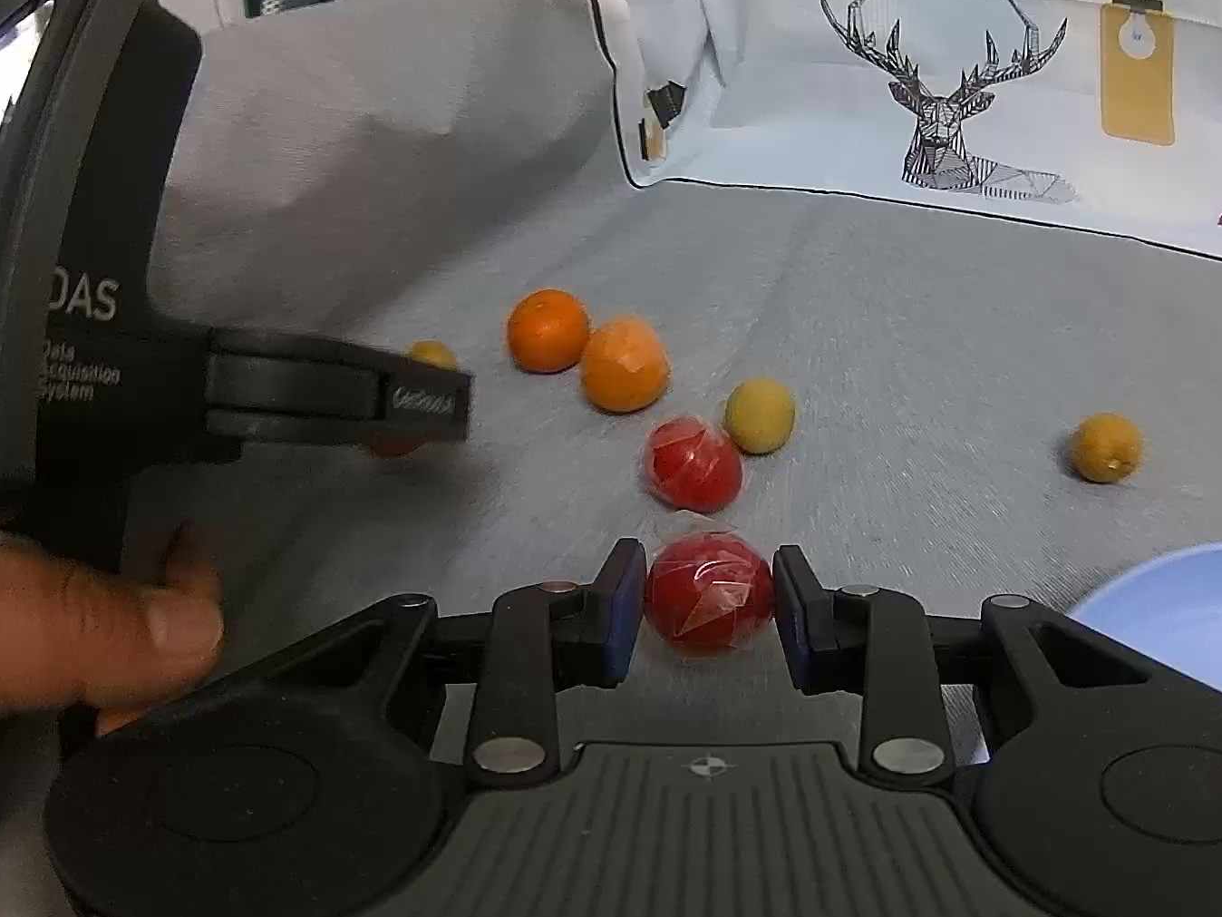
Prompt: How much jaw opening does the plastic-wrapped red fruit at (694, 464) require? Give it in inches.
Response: ~1.3 inches

